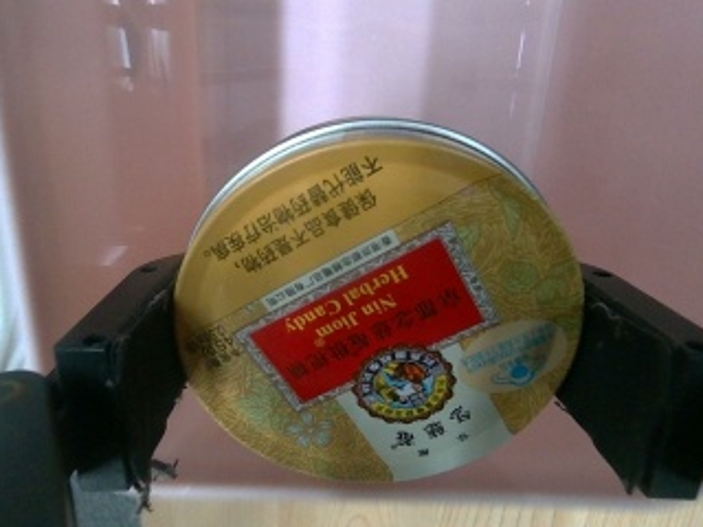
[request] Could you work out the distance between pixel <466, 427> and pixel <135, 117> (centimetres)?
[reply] 18.1
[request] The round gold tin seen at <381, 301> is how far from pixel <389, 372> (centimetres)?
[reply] 1.4
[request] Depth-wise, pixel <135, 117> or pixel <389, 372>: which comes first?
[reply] pixel <389, 372>
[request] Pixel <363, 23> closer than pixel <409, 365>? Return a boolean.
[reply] false
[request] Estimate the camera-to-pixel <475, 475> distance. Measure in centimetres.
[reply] 27.0
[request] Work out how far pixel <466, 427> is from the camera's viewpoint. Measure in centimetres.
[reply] 8.9
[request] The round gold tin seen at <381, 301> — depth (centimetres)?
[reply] 7.9
